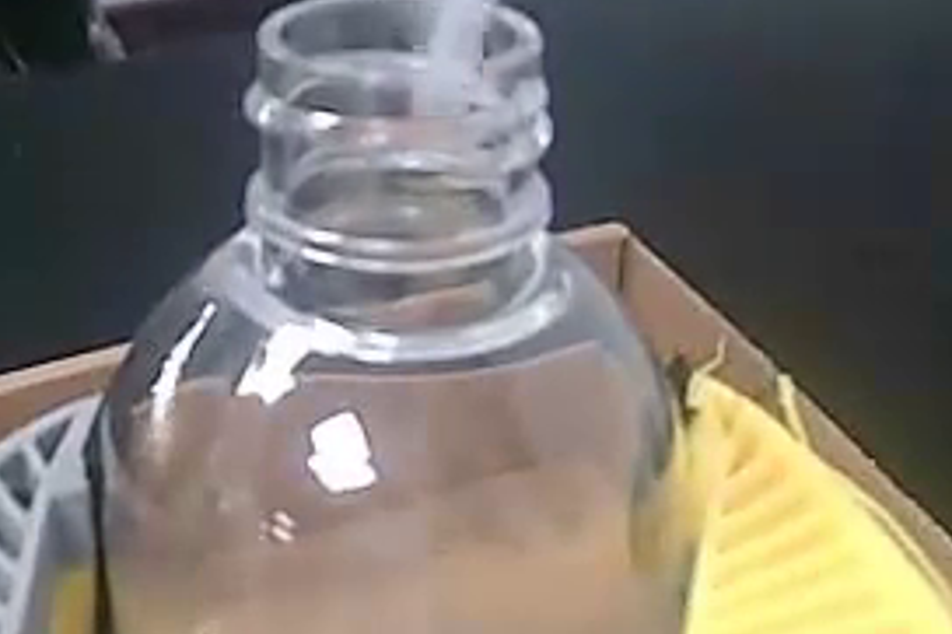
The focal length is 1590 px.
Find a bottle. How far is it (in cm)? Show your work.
Pixel: (383, 450)
Edge pixels: (104, 527), (649, 490)
Apparent span = √((649 - 104)² + (527 - 490)²) = 546 px
Actual span ≈ 3.8 cm
Depth = focal length × actual span / apparent span = 1590 × 3.8 / 546 = 11.1 cm
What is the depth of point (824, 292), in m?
0.449
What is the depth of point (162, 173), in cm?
49.8
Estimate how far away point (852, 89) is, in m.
0.552
